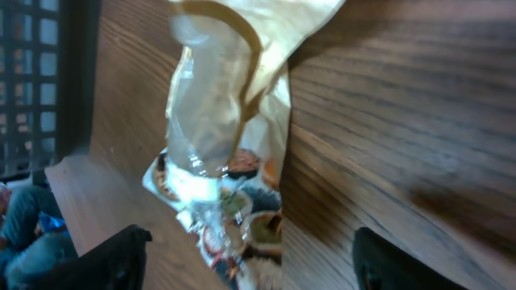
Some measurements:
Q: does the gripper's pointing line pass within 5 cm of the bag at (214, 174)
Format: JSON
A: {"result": true}
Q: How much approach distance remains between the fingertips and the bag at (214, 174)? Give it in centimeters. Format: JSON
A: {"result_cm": 2.3}
